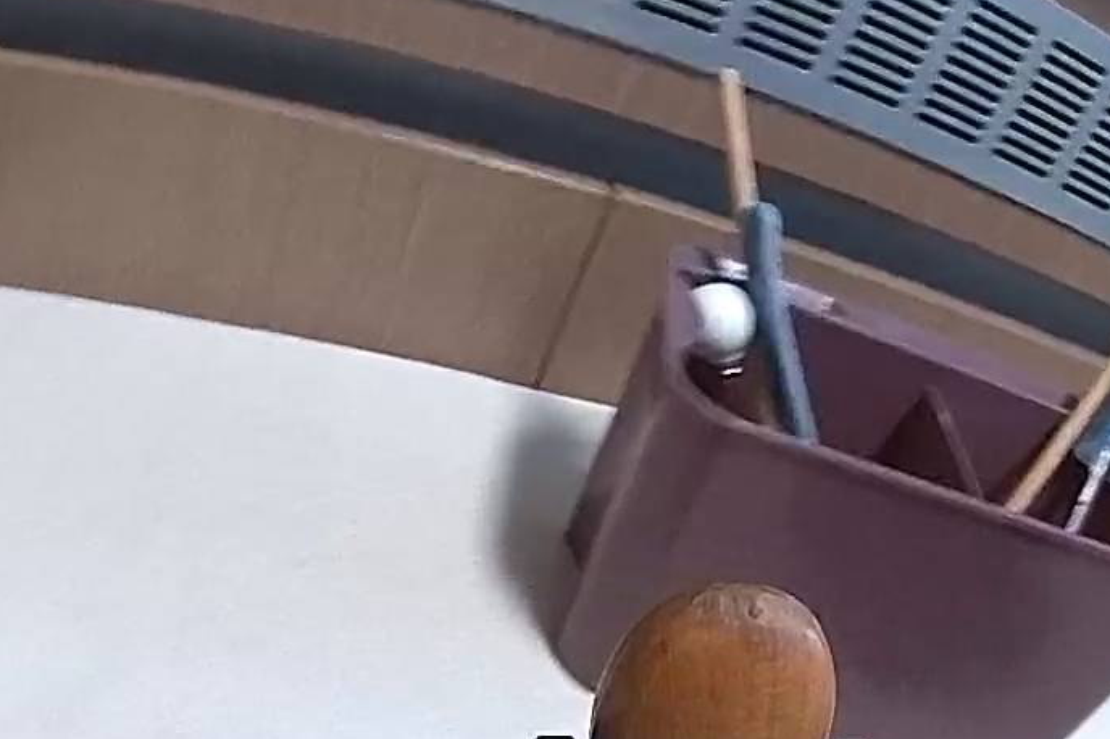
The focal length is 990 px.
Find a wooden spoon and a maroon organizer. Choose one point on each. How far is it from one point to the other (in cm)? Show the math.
Wooden spoon: at (713, 709), depth ≈ 11.5 cm
Maroon organizer: at (983, 628), depth ≈ 27.4 cm
Gap across the image ≈ 8.1 cm
Depth gap = 27.4 - 11.5 = 15.9 cm
Distance = √(gap across the image² + depth gap²) = √(8.1² + 15.9²) = 17.8 cm
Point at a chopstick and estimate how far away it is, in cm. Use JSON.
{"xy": [1099, 388], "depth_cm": 31.7}
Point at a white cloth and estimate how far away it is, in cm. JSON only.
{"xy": [105, 651], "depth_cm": 22.4}
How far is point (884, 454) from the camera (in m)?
0.320
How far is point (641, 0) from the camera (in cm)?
29.8
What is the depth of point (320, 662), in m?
0.253
